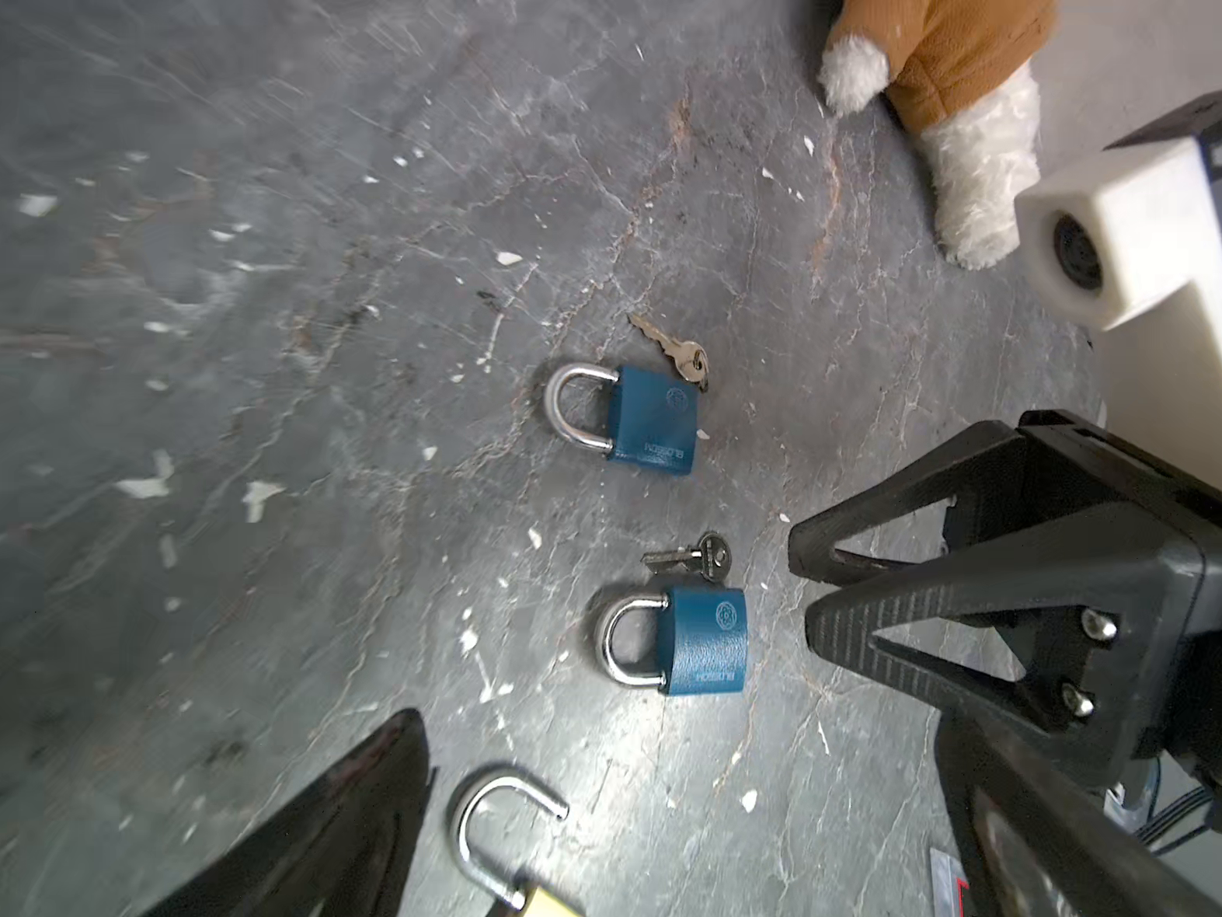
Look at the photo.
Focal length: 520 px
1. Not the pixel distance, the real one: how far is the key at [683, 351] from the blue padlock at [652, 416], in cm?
The distance from the key at [683, 351] to the blue padlock at [652, 416] is 4cm.
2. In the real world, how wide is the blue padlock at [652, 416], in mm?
Side to side, the width of the blue padlock at [652, 416] is about 36mm.
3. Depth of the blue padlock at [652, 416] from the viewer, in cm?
From the viewpoint of this photo, the blue padlock at [652, 416] is 21cm away.
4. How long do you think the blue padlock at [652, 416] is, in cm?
The physical length of the blue padlock at [652, 416] comes to roughly 6cm.
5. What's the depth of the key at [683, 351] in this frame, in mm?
The distance between the lens and the key at [683, 351] is 237mm.
